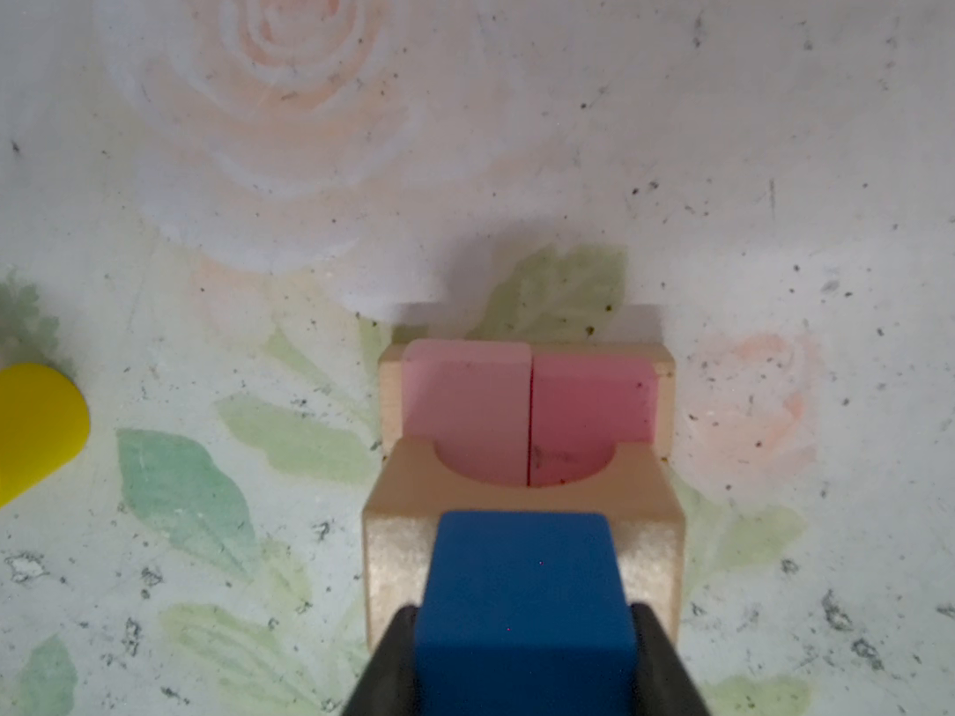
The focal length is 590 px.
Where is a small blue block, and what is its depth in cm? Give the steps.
Location: (525, 627)
Opposite edges: (415, 654), (635, 654)
Size in the image = 635 - 415 = 220 px
Actual size ~ 2.9 cm
Distance from the camera = focal length * actual size / size in the image = 590 * 2.9 / 220 = 7.8 cm
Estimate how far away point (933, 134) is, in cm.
14.9
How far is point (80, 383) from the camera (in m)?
0.165
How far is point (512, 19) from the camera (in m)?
0.144
